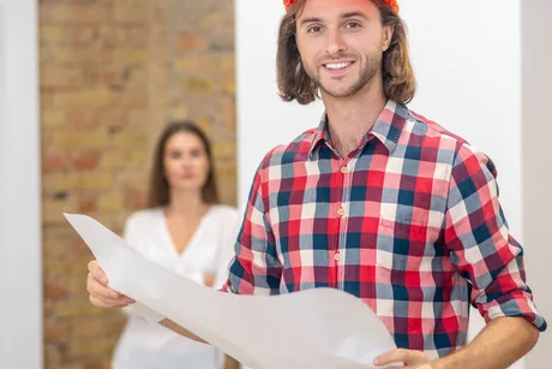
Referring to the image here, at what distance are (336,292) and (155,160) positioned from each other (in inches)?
103

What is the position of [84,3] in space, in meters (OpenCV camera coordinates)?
(-0.83, -0.78, 4.44)

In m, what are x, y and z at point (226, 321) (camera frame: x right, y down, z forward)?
(-0.07, 0.19, 1.45)

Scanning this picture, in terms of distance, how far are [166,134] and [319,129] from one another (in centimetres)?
224

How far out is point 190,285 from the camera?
1.43 m

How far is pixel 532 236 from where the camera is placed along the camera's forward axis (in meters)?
2.62

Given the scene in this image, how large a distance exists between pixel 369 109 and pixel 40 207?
2.76m

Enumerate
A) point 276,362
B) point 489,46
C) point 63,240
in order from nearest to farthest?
point 276,362, point 489,46, point 63,240

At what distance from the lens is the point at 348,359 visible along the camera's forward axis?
1422mm

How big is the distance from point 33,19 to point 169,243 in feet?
3.65

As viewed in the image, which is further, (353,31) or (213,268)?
(213,268)

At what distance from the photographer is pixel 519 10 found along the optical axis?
8.26 ft

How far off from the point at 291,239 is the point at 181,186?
2175mm

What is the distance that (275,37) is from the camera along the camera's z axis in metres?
2.85

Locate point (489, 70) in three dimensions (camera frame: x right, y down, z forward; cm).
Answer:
(53, -29, 257)

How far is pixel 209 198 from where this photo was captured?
3.89m

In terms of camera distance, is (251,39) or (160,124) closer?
(251,39)

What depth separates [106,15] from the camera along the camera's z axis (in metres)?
4.54

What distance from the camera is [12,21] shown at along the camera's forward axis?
4064 millimetres

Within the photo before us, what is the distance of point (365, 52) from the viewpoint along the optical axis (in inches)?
65.1

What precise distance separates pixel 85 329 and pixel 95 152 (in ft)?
2.58

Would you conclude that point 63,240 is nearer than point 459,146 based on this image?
No

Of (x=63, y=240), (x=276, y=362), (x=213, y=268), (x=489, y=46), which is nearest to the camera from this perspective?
(x=276, y=362)
